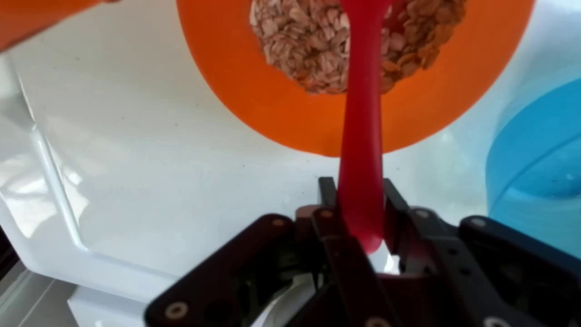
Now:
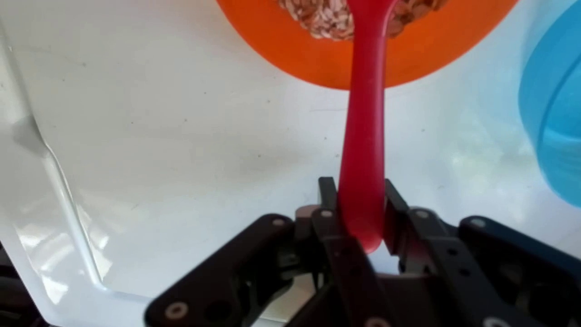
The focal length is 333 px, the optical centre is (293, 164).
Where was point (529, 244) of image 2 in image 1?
on the gripper
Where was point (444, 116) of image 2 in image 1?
[421, 162]
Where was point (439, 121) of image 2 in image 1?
[415, 166]
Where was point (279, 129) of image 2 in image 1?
[267, 148]
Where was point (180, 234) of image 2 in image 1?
[162, 217]
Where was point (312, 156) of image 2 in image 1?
[295, 175]
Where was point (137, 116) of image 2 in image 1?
[129, 113]
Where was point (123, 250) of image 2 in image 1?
[106, 222]
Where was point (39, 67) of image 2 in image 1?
[31, 52]
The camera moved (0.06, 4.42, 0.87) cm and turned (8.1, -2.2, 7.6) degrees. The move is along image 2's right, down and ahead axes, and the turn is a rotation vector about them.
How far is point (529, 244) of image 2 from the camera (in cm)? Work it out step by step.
In image 1: it moves with the camera, so can't triangulate
Depth by eye ≈ 10.8 cm
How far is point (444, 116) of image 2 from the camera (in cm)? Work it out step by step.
In image 1: (421, 162)
Lens distortion: small
Corrected for the turn = (421, 162) rotated by (-8.1, 2.2, -7.6) degrees = (438, 191)
Parallax in y = 191 − 116 = 75 px
Pixels from centre = 191 − 164 = 27 px
Depth = (focal length × move down − pixels from centre × move ahead) / parallax = (333 × 4.42 − 27 × 0.87) / 75 = (1471.86 − 23.49) / 75 = 1448.37 / 75 = 19.3 cm
